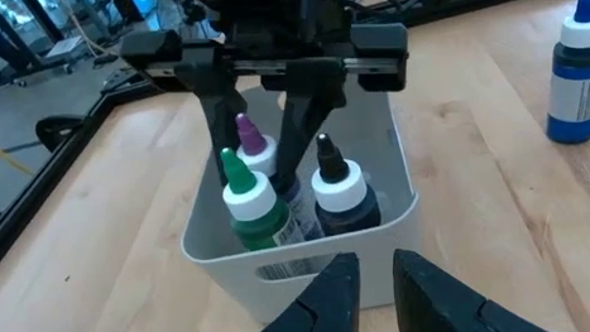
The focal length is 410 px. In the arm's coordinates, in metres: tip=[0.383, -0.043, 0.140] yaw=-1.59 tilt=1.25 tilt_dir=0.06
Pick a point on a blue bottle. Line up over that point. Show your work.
Blue bottle: at (581, 47)
Spot straight below the gripper: below the image
Gap right in the image ≈ 0.147 m
Gap up in the image ≈ 0.196 m
Image right, in the arm's axes = (cos(yaw), sin(yaw)) = (cos(-1.59), sin(-1.59)) = (-0.019, -1.000)
Image up, in the arm's axes = (-sin(yaw), cos(yaw)) = (1.000, -0.019)
Move = gap right · image right + gap up · image up = 0.147 · (-0.019, -1.000) + 0.196 · (1.000, -0.019) = (0.193, -0.151) m
Goal = tip + move = (0.383, -0.043) + (0.193, -0.151) = (0.576, -0.194) m
Length of the move = √(0.193² + (-0.151)²) = 0.245 m
Already lined up (within 0.02 m)? 0.245 ≥ 0.02, so no
